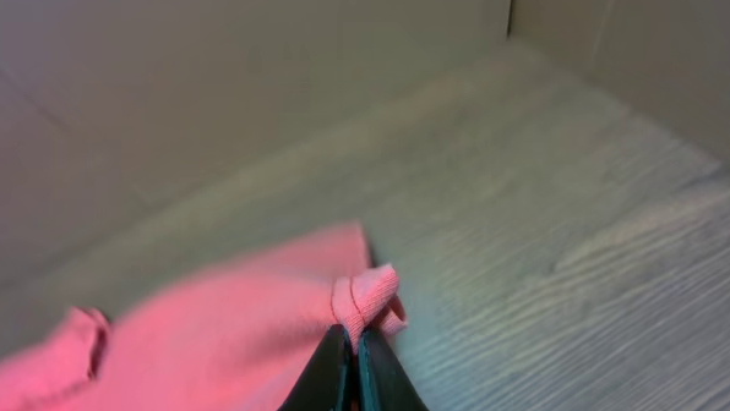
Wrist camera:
is point x=310, y=3 further away than 0.32 metres from cam
Options: No | Yes
Answer: Yes
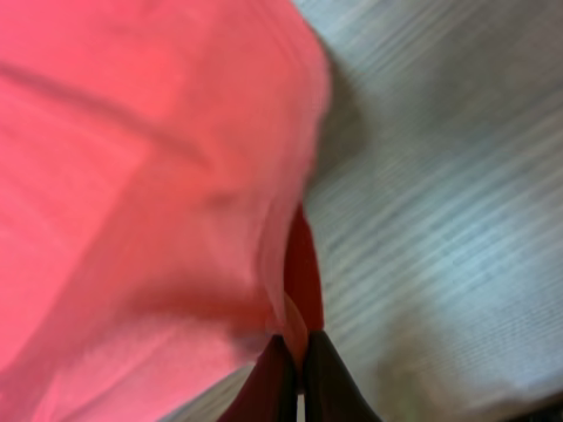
is point x=82, y=107 further away than 0.1 metres from cam
Options: Yes | No
Answer: Yes
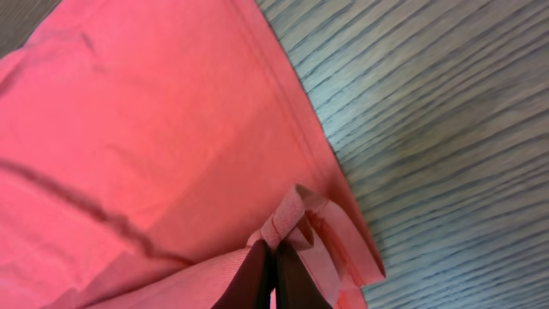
is point x=409, y=33 further away than 0.3 metres from cam
Options: Yes | No
Answer: No
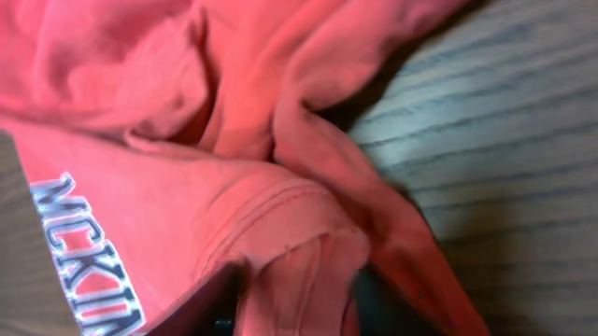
is point x=315, y=83 further away than 0.3 metres from cam
Options: Yes | No
Answer: No
